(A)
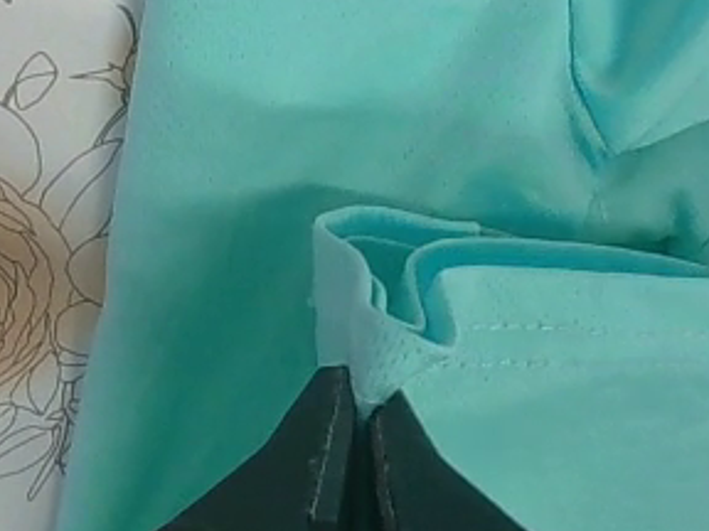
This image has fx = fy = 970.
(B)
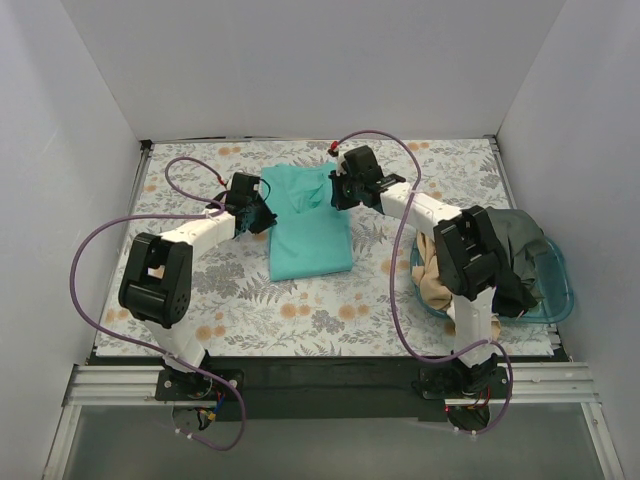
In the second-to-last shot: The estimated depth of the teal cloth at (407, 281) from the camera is 16 cm.
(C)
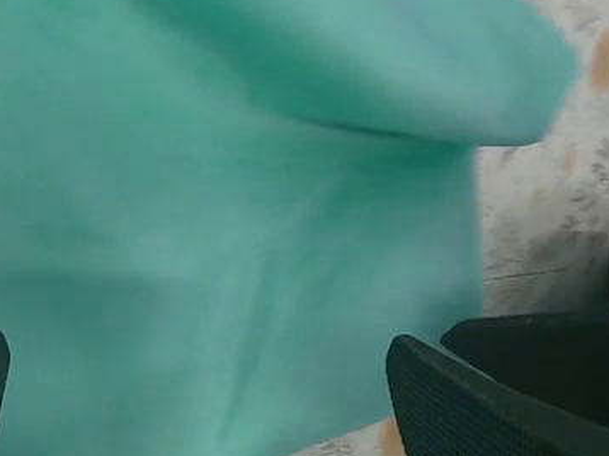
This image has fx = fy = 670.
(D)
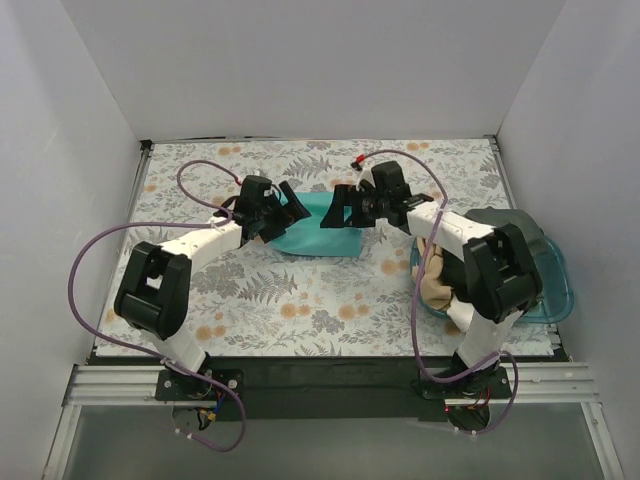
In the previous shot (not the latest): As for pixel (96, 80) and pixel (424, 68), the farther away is pixel (424, 68).
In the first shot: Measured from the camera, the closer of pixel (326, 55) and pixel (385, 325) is pixel (385, 325).
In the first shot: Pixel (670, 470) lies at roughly 20 cm from the camera.
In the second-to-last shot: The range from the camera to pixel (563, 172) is 46 cm.
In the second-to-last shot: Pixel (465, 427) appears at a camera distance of 11 cm.
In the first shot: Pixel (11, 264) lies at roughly 17 cm from the camera.
